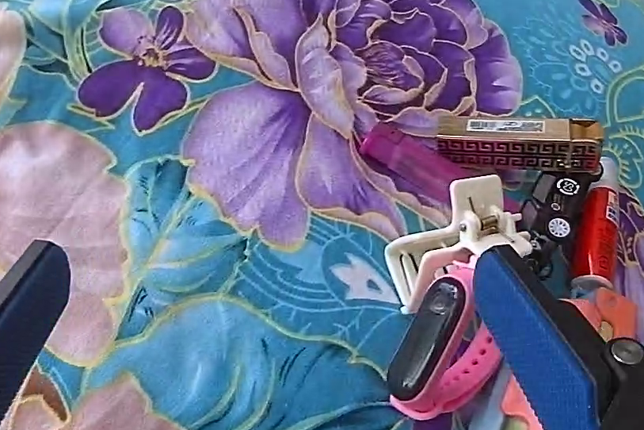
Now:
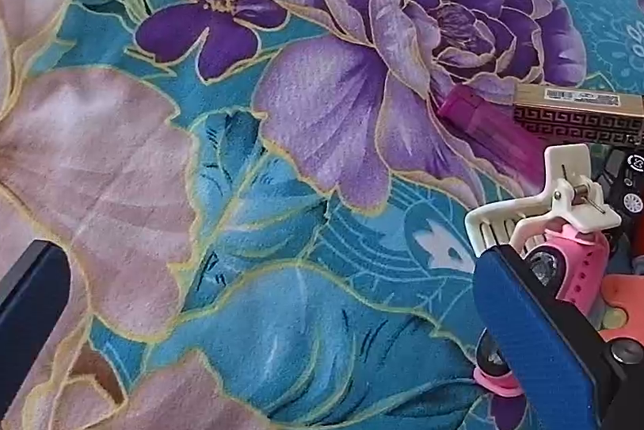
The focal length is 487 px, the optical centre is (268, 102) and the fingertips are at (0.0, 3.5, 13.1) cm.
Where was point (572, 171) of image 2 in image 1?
[480, 203]
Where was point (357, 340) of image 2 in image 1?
[276, 366]
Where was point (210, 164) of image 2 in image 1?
[140, 209]
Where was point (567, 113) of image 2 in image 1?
[490, 142]
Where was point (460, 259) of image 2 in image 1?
[379, 290]
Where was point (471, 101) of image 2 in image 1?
[392, 137]
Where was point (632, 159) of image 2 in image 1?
[562, 183]
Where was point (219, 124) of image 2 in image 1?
[150, 172]
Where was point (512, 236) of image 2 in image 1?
[422, 267]
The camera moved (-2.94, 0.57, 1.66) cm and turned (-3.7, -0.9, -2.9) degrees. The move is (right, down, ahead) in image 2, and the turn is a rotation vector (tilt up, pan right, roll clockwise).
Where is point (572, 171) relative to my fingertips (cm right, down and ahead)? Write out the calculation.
In image 1: (480, 203)
Lens distortion: too large to triangulate
Estimated depth ≈ 14.7 cm
Right of the camera ≈ 10.7 cm
Down from the camera ≈ 2.4 cm
From the fingertips = (right, down, depth) − fingertips = (10.7, 2.4, 14.7) − (0.0, 3.5, 13.1) = (10.7, -1.1, 1.6) cm
Is that point where the fingertips would close? no
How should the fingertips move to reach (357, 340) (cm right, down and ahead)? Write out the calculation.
In image 1: (276, 366)
Lens distortion: too large to triangulate
Estimated depth ≈ 14.9 cm
Right of the camera ≈ 3.0 cm
Down from the camera ≈ 8.0 cm
From the fingertips = (right, down, depth) − fingertips = (3.0, 8.0, 14.9) − (0.0, 3.5, 13.1) = (3.0, 4.5, 1.8) cm
Is that point where the fingertips would close? no
